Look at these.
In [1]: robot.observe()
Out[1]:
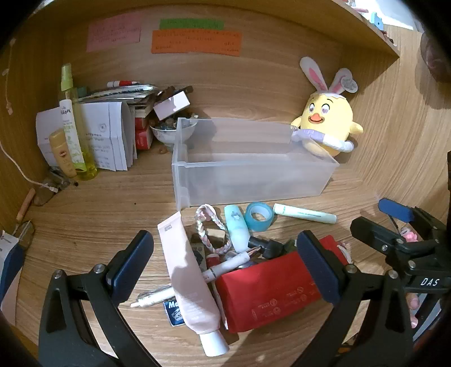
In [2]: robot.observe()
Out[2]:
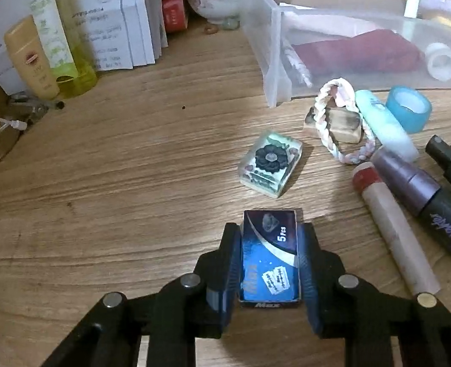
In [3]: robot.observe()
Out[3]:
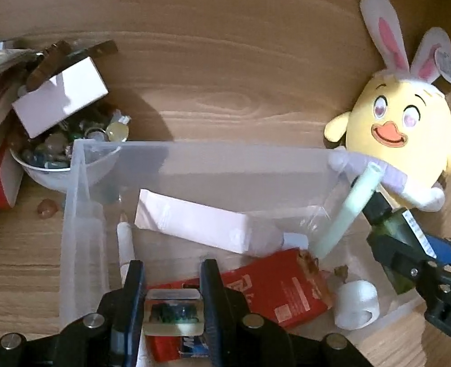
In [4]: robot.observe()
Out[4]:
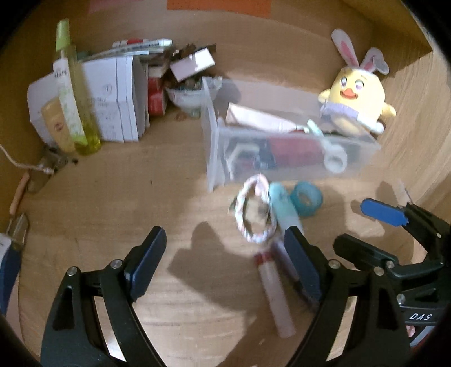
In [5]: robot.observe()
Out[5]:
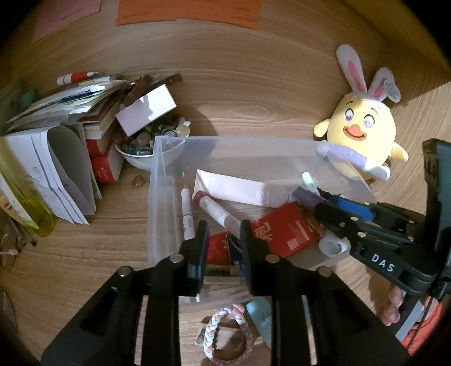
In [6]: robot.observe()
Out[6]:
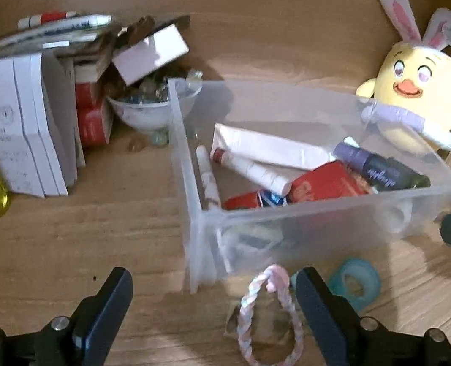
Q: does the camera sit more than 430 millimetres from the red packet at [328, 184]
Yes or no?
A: No
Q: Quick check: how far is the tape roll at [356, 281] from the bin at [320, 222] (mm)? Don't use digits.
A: Eighty millimetres
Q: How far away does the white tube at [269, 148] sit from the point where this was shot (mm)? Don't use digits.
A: Two hundred fifty-five millimetres
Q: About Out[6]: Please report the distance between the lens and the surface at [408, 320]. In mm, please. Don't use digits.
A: One hundred forty-nine millimetres
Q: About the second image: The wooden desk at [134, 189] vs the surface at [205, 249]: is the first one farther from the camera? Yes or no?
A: Yes
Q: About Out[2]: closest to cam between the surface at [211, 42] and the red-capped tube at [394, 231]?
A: The red-capped tube at [394, 231]
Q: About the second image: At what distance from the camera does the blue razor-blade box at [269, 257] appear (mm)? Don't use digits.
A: One hundred fourteen millimetres
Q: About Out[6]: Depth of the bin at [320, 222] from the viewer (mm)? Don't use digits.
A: One hundred thirty-five millimetres
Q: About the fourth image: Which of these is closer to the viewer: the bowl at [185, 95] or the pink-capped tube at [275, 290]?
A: The pink-capped tube
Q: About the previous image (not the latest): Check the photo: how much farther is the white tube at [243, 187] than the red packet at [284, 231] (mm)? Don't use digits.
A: Thirty-eight millimetres
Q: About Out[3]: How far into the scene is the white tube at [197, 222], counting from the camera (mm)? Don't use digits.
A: Two hundred thirteen millimetres
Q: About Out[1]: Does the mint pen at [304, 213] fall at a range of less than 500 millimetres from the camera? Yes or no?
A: Yes
